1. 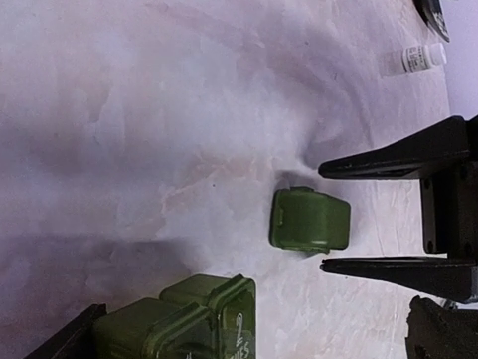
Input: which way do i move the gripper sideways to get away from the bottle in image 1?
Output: left
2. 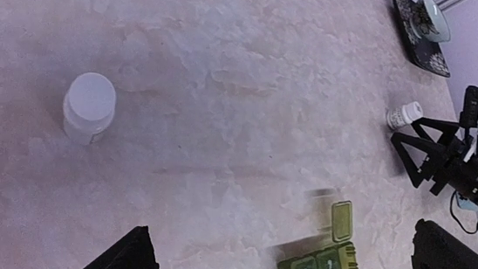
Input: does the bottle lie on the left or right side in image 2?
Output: left
